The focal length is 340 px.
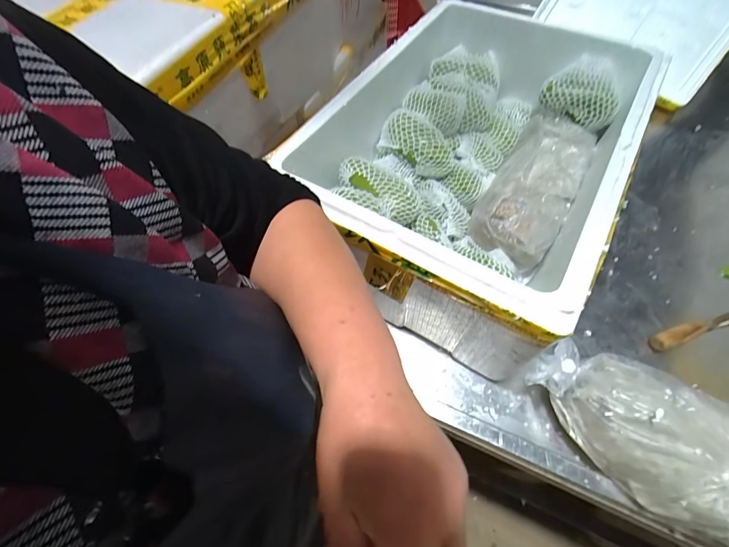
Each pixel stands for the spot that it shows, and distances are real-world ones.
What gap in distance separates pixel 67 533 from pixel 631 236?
0.749 meters

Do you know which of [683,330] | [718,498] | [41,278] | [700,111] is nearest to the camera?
[41,278]

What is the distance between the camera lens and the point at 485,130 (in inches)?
24.80

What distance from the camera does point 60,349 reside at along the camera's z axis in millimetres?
136

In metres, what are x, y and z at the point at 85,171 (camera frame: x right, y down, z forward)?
(-0.122, -0.045, 0.153)

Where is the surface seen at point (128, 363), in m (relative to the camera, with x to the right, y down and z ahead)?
(-0.103, 0.040, 0.152)

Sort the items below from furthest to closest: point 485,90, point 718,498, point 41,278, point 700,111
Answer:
1. point 700,111
2. point 485,90
3. point 718,498
4. point 41,278

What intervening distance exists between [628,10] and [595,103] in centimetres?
57.3

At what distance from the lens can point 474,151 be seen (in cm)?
60.3

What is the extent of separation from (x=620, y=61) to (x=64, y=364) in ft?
2.508

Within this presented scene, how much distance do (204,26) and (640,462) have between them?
0.718 meters

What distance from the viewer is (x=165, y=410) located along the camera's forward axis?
16.0 cm

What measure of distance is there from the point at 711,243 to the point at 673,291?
132 millimetres

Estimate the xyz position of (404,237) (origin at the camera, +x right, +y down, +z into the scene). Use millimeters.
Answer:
(42, -37, 356)

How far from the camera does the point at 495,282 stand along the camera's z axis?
32.8cm

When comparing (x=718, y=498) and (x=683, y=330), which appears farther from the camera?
(x=683, y=330)

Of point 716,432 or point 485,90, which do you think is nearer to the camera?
point 716,432

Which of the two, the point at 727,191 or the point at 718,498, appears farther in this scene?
the point at 727,191

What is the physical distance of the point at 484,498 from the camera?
3.361ft

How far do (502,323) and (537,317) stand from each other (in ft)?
0.118

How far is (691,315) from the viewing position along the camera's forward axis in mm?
518

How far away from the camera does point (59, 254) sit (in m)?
0.142

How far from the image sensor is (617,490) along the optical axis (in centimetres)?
38.7
